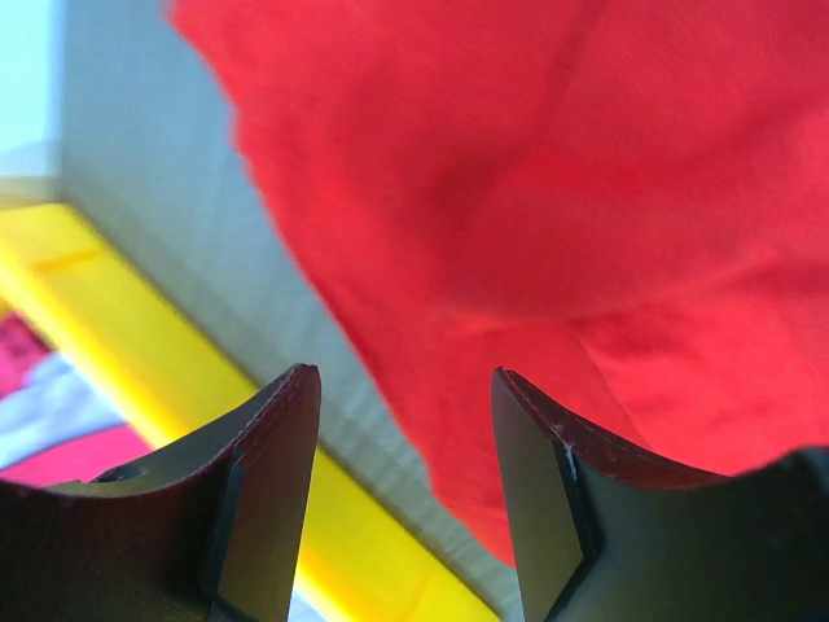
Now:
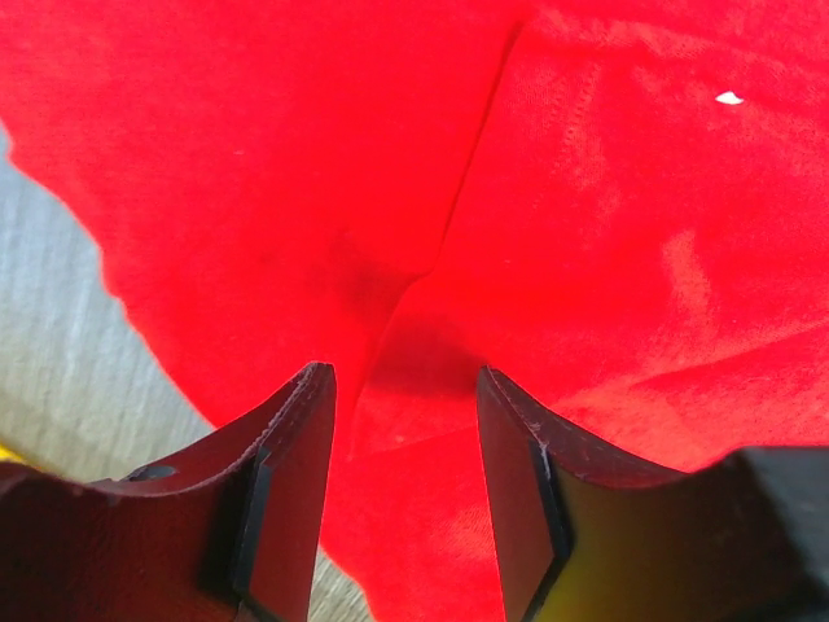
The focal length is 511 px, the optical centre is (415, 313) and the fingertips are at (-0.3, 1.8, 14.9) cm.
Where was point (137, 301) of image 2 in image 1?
[263, 160]
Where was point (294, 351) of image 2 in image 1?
[392, 231]
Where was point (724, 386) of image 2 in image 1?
out of view
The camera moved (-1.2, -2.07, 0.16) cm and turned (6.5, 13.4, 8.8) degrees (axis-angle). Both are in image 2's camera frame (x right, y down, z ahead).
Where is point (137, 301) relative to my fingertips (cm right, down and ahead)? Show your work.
Same point in image 1: (263, 160)
Lens distortion: small
Corrected for the turn = (263, 160) rotated by (-6.5, -13.4, -8.8) degrees = (107, 245)
Disparity in y = 245 - 301 = -56 px
Pixels from centre = 245 - 313 = -68 px
Depth = (focal length * move down - pixels from centre * move ahead) / disparity = (511 * (-2.07) - (-68) * 0.16) / (-56) = (-1057.77 - (-10.88)) / (-56) = -1046.89 / (-56) = 18.7 cm
Right of the camera = (x - centre x) * depth / focal length = (137 - 415) * 18.7 / 511 = -10.2 cm
Down from the camera = (y - centre y) * depth / focal length = (301 - 313) * 18.7 / 511 = -0.4 cm
From the fingertips = (right, down, depth) - fingertips = (-10.2, -0.4, 18.7) - (-0.3, 1.8, 14.9) = (-9.9, -2.2, 3.8) cm
Would the fingertips close on that exact spot? no
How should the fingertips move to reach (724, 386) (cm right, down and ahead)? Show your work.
Same point in image 1: out of view, so can't triangulate
Estimated depth ≈ 15.6 cm
Right of the camera ≈ 9.6 cm
Down from the camera ≈ 2.3 cm
From the fingertips = (right, down, depth) - fingertips = (9.6, 2.3, 15.6) - (-0.3, 1.8, 14.9) = (9.9, 0.5, 0.7) cm
Would the fingertips close on that exact spot? no
